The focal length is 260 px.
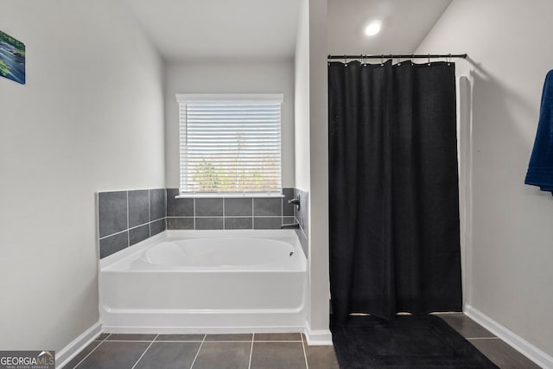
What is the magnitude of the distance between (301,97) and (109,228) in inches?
71.3

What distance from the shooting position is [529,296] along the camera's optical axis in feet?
5.14

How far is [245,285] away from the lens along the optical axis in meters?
1.83

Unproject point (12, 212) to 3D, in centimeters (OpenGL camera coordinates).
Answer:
(-125, -13, -125)

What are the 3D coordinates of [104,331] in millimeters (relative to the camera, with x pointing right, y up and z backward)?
(-1196, -1024, -1838)

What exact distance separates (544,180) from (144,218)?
2.85 meters

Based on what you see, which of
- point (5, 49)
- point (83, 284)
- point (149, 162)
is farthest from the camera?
point (149, 162)

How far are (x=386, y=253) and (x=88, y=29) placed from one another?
2547mm

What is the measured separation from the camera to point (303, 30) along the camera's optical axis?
1.94m

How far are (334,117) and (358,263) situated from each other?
41.3 inches

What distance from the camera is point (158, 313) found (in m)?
1.83

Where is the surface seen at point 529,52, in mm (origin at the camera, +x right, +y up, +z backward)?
(1481, 775, -1545)

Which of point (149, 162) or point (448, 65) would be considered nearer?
point (448, 65)

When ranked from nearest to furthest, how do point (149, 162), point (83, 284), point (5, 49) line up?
point (5, 49), point (83, 284), point (149, 162)

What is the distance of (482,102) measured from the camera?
1.88 meters

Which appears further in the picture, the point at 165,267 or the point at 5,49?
the point at 165,267

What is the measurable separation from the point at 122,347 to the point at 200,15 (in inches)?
102

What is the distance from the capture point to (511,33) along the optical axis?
165 centimetres

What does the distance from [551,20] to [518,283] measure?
1.51 metres

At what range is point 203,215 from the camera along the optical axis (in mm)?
2984

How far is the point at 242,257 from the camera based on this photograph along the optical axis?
2.80 m

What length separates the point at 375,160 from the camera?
6.12 feet
